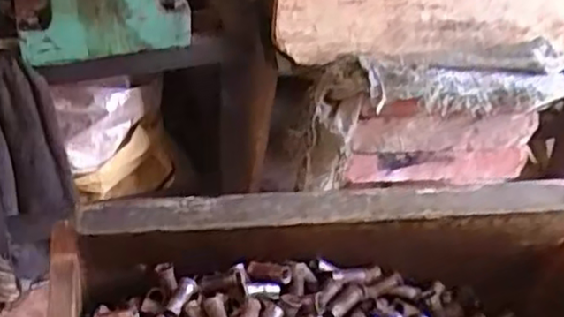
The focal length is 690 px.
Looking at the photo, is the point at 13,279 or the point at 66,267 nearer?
the point at 66,267

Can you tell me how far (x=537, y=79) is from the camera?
88.6 centimetres

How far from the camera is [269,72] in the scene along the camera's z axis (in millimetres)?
1032

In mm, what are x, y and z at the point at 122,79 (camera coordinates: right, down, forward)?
(-217, -107, 911)

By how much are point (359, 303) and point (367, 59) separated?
1.569 feet

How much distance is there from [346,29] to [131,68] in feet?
0.866

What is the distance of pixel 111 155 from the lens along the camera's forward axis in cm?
95.5

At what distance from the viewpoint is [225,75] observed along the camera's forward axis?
1005 mm

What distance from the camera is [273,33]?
83.3cm

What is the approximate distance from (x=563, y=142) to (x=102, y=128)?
717 mm

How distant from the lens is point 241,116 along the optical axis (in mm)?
1072

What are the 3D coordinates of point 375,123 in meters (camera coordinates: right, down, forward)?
(0.108, -0.044, 0.885)

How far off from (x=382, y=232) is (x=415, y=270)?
5.3 centimetres

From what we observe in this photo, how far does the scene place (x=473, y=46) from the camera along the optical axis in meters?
0.891

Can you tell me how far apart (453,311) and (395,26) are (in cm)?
46.1

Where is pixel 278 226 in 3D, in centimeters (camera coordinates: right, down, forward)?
(-0.4, 3.9, 41.0)

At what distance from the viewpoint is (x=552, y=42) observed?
910 millimetres

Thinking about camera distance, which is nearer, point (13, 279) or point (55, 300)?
point (55, 300)

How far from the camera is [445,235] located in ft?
1.454

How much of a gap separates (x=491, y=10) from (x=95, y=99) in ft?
1.647
